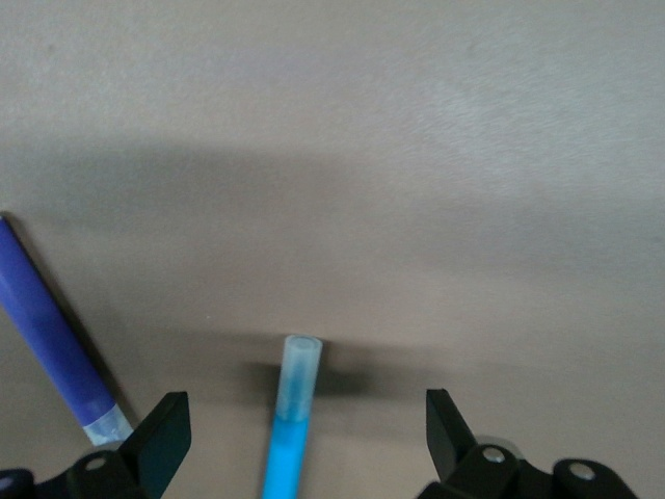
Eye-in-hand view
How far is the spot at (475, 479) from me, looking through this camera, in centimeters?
Estimated at 9.4 centimeters.

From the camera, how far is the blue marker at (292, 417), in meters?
About 0.175 meters.

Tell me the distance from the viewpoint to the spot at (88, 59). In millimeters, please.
Somewhere near 150 millimeters.

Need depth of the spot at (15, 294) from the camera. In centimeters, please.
Looks like 15.9 centimeters.

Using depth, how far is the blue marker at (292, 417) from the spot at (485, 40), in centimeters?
They're about 17.1 centimeters apart.

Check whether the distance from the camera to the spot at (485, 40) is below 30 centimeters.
yes

